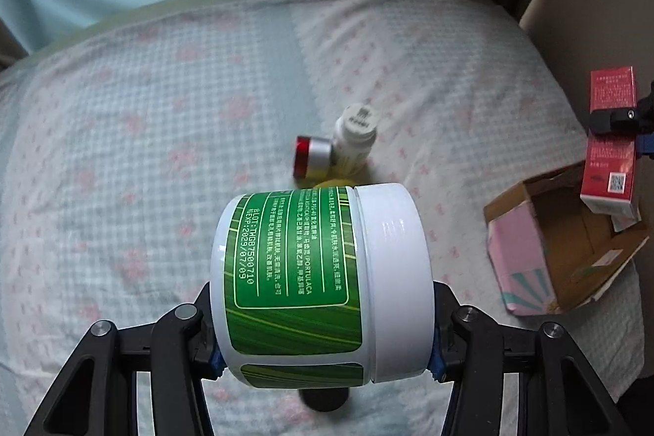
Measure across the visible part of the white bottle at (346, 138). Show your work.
True size ≈ 4.7 cm
Edges: (332, 136), (373, 144)
Apparent size = √((373 − 332)² + (144 − 136)²) = 42 px
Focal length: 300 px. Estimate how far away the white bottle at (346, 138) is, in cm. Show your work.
Distance = focal length × true size ÷ apparent size = 300 × 4.7 ÷ 42 = 33.6 cm
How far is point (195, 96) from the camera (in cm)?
42.2
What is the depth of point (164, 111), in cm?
40.8
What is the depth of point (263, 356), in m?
0.073
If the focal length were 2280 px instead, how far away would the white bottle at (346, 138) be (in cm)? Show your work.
Distance = focal length × true size ÷ apparent size = 2280 × 4.7 ÷ 42 = 255.1 cm
